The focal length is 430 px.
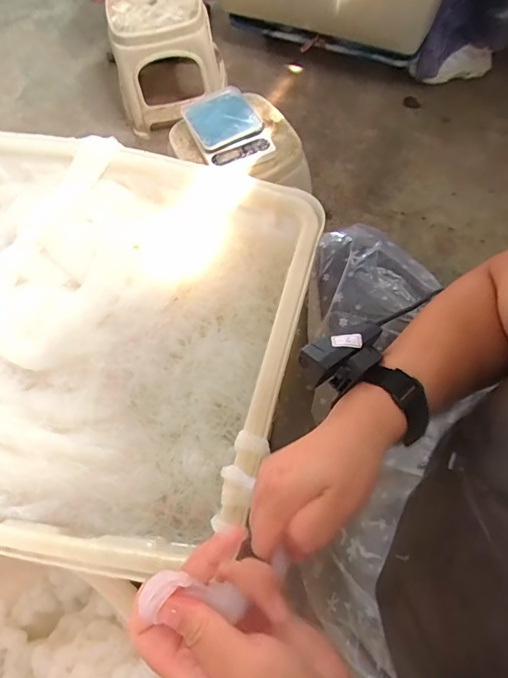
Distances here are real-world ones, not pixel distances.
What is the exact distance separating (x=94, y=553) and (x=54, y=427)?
173 millimetres

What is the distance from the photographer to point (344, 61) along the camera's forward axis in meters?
1.130

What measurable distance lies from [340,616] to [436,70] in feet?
3.724

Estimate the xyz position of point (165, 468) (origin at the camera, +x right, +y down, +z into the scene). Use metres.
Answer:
(-0.109, 0.158, 0.522)

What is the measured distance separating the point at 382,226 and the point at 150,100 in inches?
31.46

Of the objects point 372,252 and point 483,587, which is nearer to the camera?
point 483,587

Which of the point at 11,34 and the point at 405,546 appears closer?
the point at 405,546

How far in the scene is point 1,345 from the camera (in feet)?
1.814

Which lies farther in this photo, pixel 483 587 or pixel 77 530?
pixel 77 530

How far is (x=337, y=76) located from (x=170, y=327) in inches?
37.15

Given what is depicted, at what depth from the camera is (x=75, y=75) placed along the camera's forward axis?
128.3 cm

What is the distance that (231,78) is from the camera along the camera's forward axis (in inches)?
52.76

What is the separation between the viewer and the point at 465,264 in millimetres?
986

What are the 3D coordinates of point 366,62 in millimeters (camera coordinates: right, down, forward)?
(292, -719, 1111)

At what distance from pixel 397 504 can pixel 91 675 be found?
342 millimetres

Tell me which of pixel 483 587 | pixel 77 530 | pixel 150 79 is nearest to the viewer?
pixel 483 587

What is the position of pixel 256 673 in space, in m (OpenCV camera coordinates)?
(0.001, 0.165, 0.210)

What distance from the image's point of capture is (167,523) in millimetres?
494

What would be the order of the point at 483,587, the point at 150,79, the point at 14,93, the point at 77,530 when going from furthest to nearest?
the point at 14,93, the point at 150,79, the point at 77,530, the point at 483,587

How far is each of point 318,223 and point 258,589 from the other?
43.9 centimetres

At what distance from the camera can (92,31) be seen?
1.422m

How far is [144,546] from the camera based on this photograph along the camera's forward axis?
1.492ft

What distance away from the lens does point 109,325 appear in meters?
0.590
